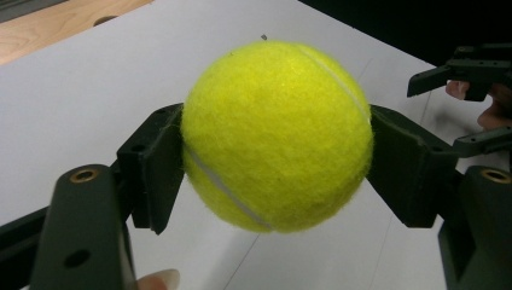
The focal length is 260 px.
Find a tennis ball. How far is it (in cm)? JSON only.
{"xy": [275, 129], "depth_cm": 7.8}
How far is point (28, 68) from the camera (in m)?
0.264
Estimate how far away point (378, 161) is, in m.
0.099
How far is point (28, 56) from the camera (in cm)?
27.4
